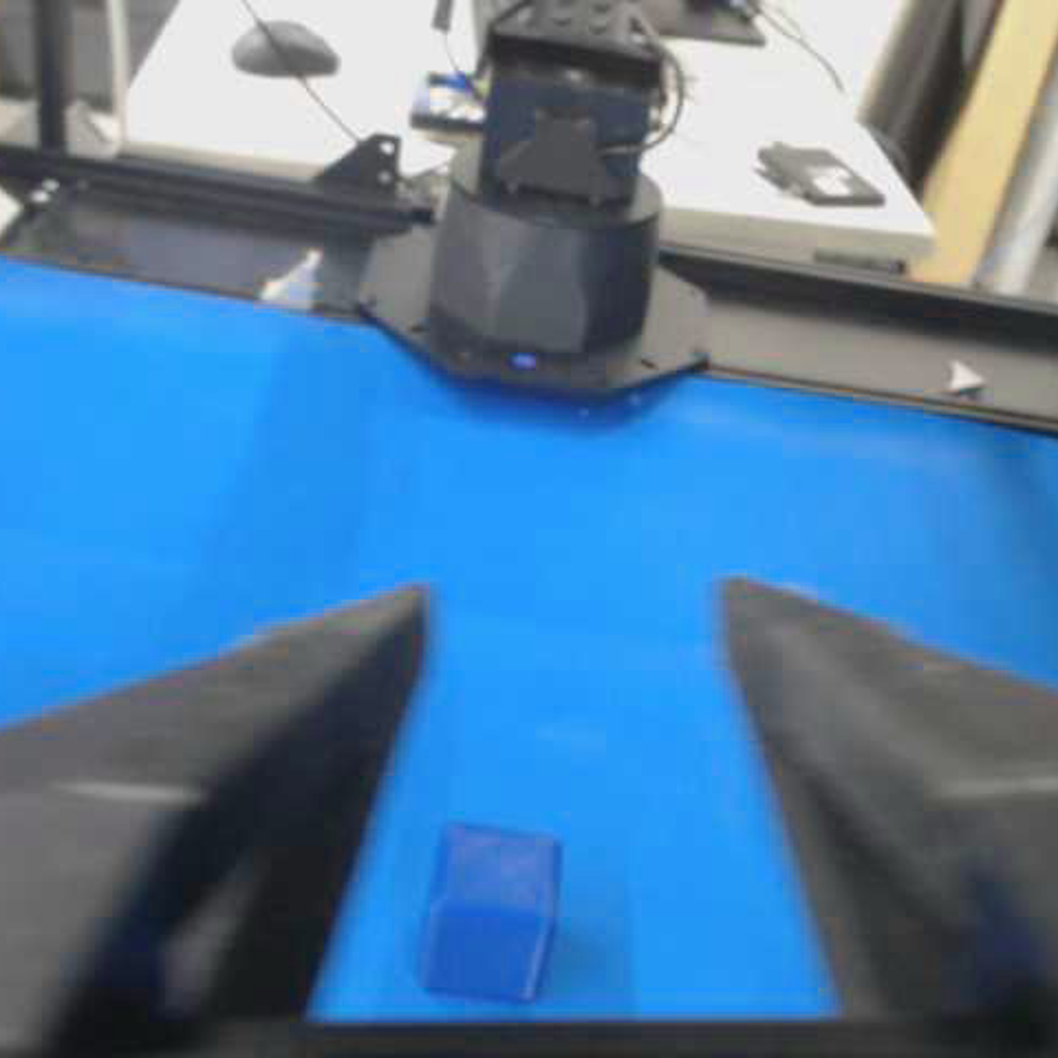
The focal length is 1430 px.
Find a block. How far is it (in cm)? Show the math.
Pixel: (490, 909)
Opposite edges: (477, 1000), (503, 832)
Size in pixels = sqrt((503 - 477)**2 + (1000 - 832)**2) = 170 px
Physical size ~ 5.2 cm
Distance from the camera = focal length * physical size / size in pixels = 1430 * 5.2 / 170 = 43.7 cm
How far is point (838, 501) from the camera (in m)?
0.740
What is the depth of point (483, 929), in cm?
42.7
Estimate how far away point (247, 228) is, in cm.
88.9
